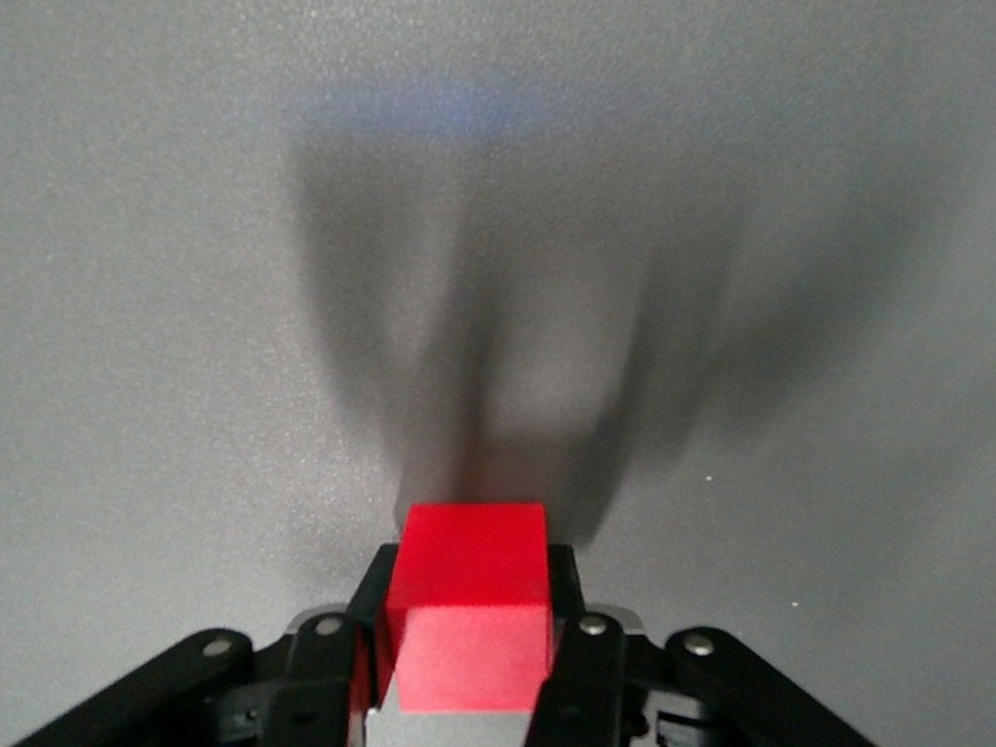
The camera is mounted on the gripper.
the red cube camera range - 12.8 cm
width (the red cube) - 3.4 cm
